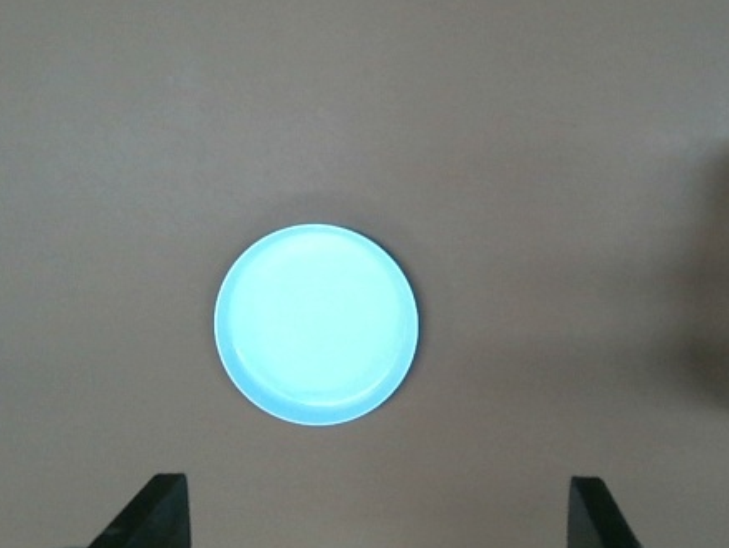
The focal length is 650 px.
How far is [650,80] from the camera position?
559 mm

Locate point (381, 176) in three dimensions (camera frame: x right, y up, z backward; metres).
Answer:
(0.016, 0.089, -0.592)

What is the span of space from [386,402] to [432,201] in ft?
0.638

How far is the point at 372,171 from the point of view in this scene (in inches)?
23.31

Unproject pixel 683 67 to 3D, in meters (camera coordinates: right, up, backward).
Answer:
(0.288, 0.187, -0.555)

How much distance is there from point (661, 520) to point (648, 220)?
0.955 ft

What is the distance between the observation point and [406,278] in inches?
23.58

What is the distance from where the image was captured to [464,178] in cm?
58.4

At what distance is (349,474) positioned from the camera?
62.3 centimetres

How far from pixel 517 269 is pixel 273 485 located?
1.026 feet

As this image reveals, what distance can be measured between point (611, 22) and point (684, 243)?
211mm

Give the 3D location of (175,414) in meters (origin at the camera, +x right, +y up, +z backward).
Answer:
(-0.180, -0.134, -0.634)

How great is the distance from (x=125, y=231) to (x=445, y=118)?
1.036 feet

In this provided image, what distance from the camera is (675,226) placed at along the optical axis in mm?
570

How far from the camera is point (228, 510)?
2.095ft

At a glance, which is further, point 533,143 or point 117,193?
point 117,193

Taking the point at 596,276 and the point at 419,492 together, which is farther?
the point at 419,492

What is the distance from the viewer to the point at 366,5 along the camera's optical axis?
57.7cm

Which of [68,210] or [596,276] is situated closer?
[596,276]

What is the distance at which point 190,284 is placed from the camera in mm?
619

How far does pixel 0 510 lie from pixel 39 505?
0.038 metres
